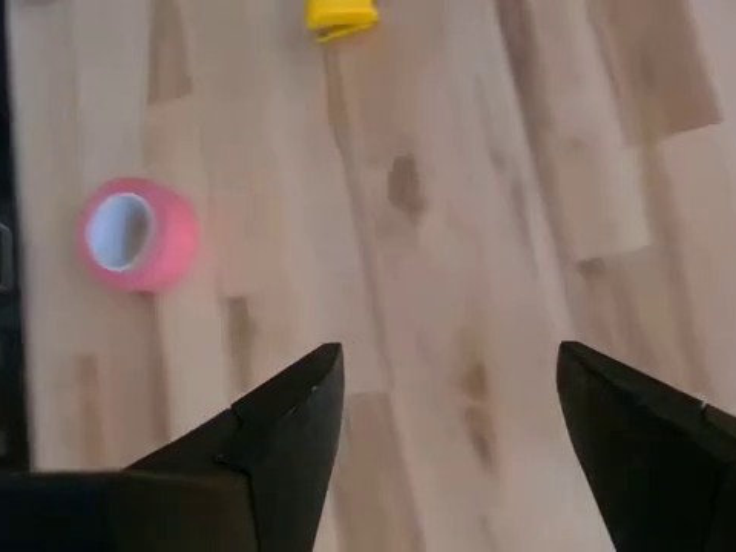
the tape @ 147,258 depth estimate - 262 millimeters
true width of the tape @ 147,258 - 64 millimeters
